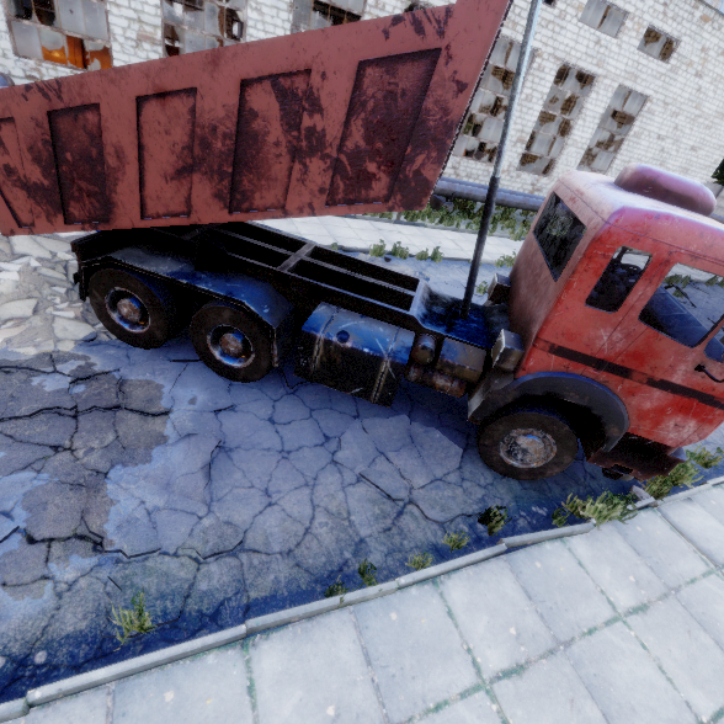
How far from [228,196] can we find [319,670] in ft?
15.3

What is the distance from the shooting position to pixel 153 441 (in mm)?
4842

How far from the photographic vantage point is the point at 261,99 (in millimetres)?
3742

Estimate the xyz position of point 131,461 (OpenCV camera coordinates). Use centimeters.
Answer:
(-264, 114, 451)

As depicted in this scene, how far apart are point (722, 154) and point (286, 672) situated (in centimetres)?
3993

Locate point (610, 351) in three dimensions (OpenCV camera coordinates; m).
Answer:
(2.69, -0.11, 4.25)

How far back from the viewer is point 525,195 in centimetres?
2018

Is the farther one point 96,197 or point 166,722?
point 96,197

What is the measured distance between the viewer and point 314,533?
4352 millimetres

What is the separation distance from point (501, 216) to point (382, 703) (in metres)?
20.1

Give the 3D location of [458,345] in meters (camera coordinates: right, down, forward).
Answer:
(1.33, -0.22, 5.42)

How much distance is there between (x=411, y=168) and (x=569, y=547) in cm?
491

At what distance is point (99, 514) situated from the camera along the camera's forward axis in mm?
3936

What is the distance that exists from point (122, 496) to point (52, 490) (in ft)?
2.20

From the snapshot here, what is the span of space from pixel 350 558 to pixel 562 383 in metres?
3.09

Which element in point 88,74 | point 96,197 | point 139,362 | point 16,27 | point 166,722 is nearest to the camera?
point 166,722

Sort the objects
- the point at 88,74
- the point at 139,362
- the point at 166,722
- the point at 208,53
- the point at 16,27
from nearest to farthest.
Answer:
the point at 166,722 → the point at 208,53 → the point at 88,74 → the point at 139,362 → the point at 16,27

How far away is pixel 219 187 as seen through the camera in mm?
4240

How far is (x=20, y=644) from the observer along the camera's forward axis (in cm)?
306

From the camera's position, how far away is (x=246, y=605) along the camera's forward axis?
363 cm

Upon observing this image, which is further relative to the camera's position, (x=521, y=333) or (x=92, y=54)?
(x=92, y=54)

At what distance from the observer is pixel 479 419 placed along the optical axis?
5.05 metres

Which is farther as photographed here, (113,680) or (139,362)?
(139,362)
